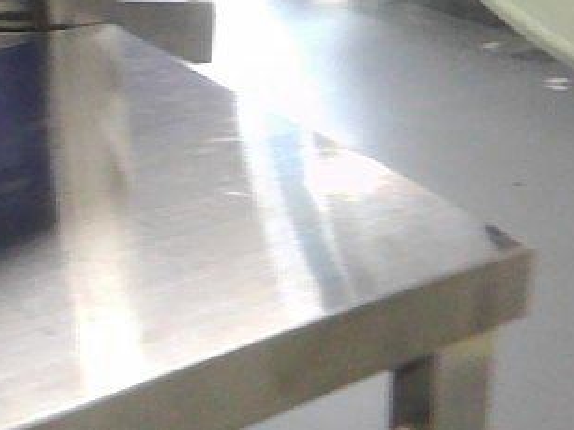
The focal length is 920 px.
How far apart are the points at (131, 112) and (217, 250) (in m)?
0.491
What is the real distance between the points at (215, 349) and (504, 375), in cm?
16.8
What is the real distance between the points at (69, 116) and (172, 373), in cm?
60.6
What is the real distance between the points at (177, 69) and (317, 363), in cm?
69.7
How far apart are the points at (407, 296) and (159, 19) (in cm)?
62.1
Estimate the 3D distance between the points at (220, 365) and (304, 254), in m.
0.097
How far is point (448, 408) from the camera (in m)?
0.455
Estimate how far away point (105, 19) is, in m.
0.839
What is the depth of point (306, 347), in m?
0.357
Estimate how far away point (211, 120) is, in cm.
102.6
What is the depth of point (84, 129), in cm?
87.5
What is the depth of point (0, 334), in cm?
36.1
